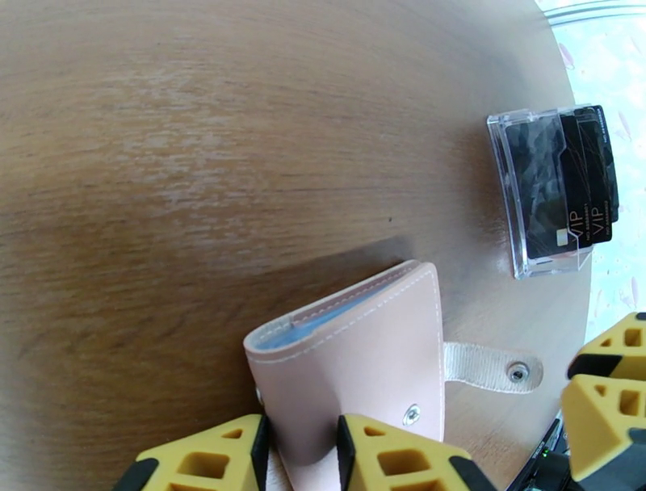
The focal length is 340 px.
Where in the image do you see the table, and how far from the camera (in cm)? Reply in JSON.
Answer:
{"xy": [203, 161], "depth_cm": 8.2}

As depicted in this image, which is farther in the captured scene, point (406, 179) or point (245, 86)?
point (406, 179)

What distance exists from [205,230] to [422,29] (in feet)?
0.457

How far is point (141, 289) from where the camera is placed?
2.94 inches

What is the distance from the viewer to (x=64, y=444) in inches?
2.38

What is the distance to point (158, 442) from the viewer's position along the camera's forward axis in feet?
0.250

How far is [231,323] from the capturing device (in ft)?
0.289

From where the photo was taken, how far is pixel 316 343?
0.281 ft

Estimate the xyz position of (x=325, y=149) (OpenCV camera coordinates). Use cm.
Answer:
(0.5, -3.2, 10.1)

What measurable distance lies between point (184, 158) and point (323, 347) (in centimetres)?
6.0

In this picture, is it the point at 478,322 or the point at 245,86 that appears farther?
the point at 478,322

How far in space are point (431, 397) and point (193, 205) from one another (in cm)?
11.3

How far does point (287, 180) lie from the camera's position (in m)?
0.095

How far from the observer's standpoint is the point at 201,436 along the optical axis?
7.3 centimetres

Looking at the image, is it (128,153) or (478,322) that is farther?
(478,322)

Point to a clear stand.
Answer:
[509, 193]

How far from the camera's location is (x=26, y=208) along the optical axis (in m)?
0.057

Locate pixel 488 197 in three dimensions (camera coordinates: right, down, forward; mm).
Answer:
(96, -30, 160)

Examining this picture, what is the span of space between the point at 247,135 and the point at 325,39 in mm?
49
